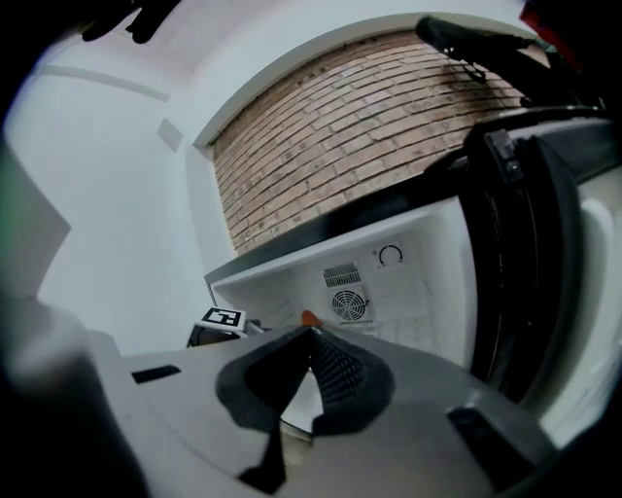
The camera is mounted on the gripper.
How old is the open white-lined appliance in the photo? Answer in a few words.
Can't tell from the photo.

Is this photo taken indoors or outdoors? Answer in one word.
Indoors

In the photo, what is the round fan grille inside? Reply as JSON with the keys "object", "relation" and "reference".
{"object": "round fan grille", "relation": "inside", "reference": "open white-lined compartment"}

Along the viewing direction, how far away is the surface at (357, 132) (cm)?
Roughly 46 cm.

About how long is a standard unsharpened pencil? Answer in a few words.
About 19 centimetres

